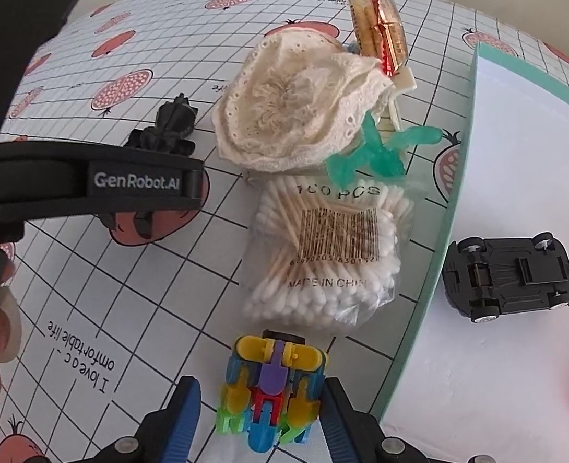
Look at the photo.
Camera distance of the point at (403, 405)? 11.4 cm.
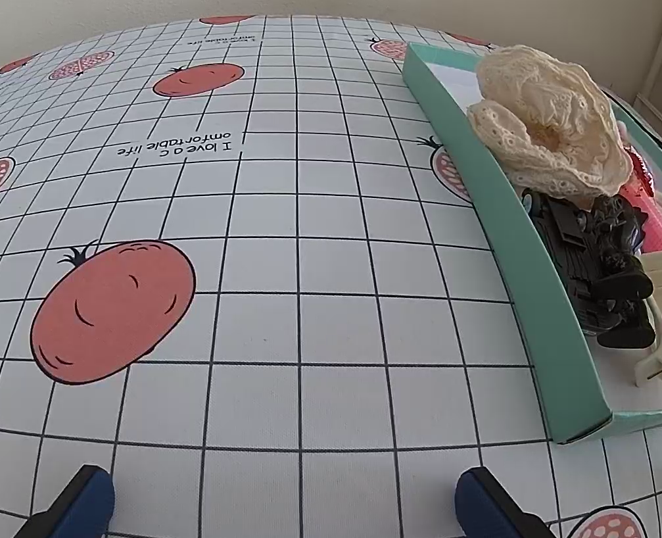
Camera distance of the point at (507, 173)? 17.2 cm.
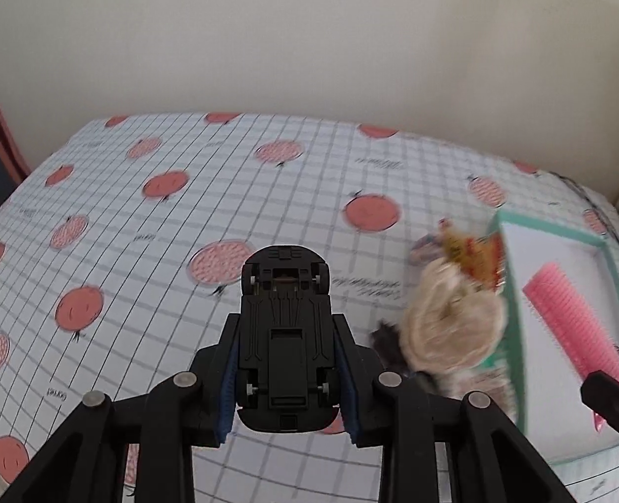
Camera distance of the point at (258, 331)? 10.3 cm.
